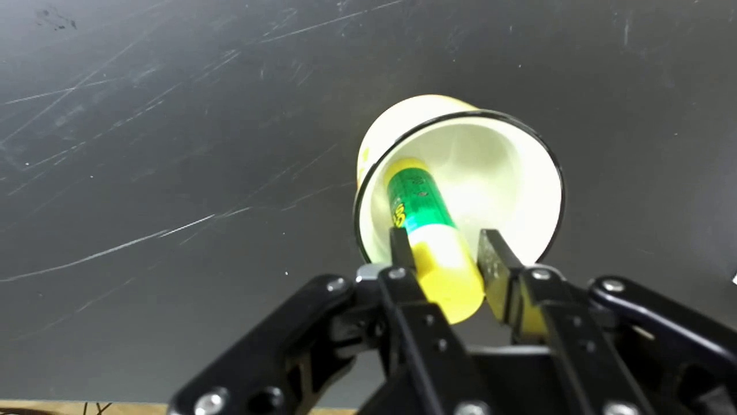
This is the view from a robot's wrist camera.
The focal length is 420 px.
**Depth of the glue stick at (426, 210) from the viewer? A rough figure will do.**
~0.18 meters

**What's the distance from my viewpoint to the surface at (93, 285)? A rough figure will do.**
~0.29 meters

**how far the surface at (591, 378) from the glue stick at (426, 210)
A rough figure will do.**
~0.11 meters

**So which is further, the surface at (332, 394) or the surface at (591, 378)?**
the surface at (332, 394)

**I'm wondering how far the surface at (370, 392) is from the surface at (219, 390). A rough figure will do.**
~0.29 meters

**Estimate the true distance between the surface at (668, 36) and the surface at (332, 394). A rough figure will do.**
~0.34 meters

